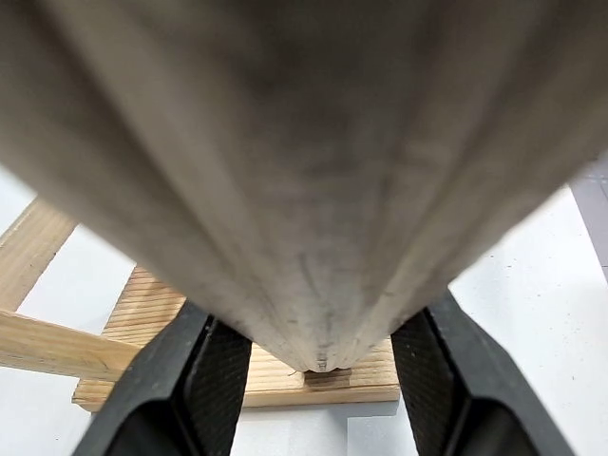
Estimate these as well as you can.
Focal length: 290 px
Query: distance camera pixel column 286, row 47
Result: Its depth is about 2.8 cm.
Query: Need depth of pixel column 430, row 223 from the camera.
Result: Approximately 4.3 cm.
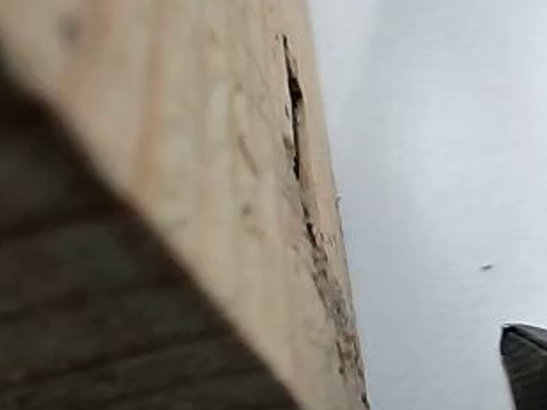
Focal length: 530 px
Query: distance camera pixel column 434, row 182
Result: Its depth is about 13.5 cm.
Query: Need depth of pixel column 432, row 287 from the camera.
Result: Approximately 11.4 cm.
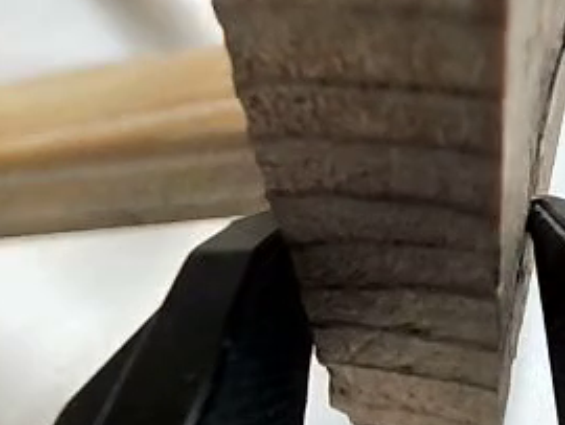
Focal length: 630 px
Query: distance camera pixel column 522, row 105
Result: Its depth is about 6.5 cm.
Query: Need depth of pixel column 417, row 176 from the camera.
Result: Approximately 6.8 cm.
